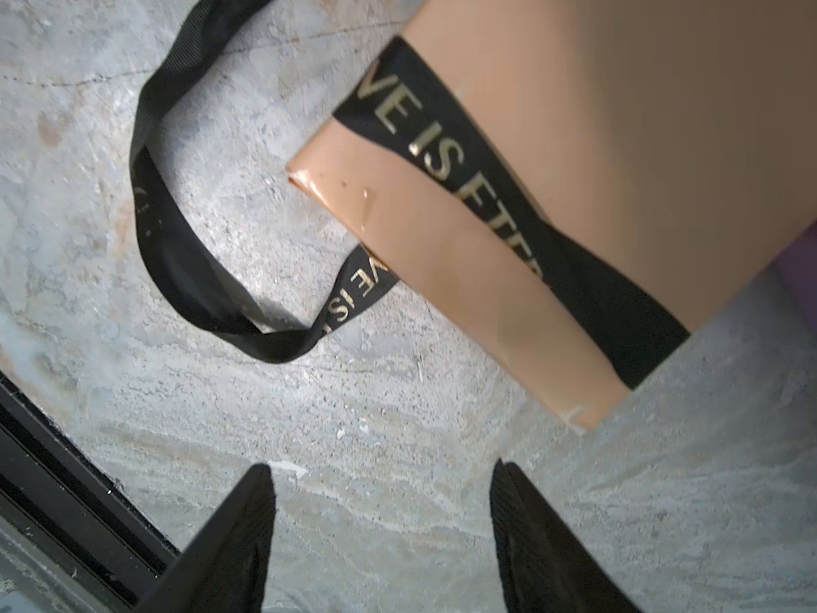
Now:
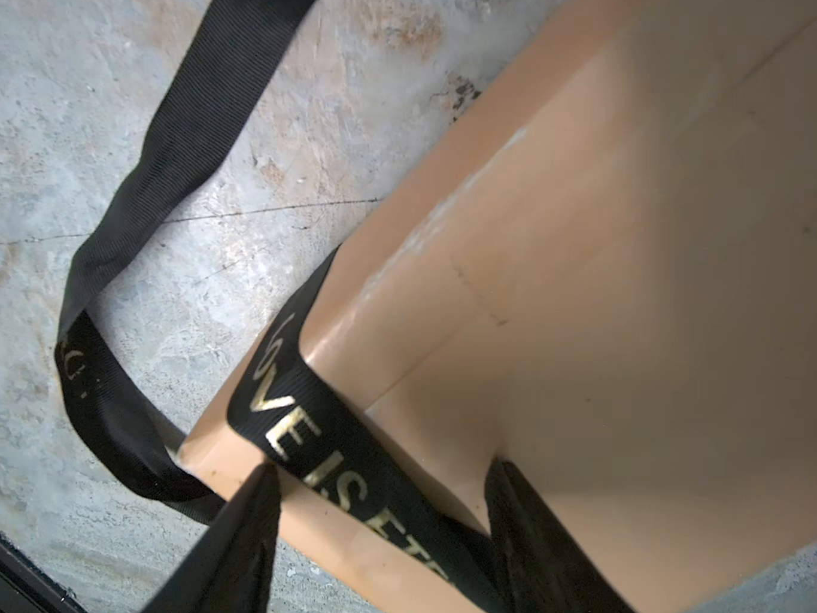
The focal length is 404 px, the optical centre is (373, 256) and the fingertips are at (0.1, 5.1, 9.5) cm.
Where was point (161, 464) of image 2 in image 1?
[222, 307]
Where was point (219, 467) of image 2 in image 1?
[326, 169]
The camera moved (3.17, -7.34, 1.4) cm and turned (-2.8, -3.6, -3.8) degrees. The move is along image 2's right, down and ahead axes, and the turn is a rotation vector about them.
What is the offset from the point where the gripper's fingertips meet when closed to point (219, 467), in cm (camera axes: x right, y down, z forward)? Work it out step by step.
Same point in image 1: (326, 169)
Lens distortion: small
Corrected for the turn = (326, 169) rotated by (2.8, 3.6, 3.8) degrees = (358, 146)
Shift in y = 146 − 467 = -321 px
Pixels from centre = 146 − 256 = -110 px
Depth = (focal length × move down − pixels from centre × move ahead) ÷ shift = (404 × (-7.34) − (-110) × 1.4) ÷ (-321) = (-2965.36 − (-154)) ÷ (-321) = -2811.36 ÷ (-321) = 8.8 cm
Right of the camera ≈ -3.4 cm
Down from the camera ≈ 4.3 cm
Offset = (right, down, depth) − fingertips = (-3.4, 4.3, 8.8) − (0.1, 5.1, 9.5) = (-3.5, -0.8, -0.7) cm
Would the fingertips close on that exact spot? maybe
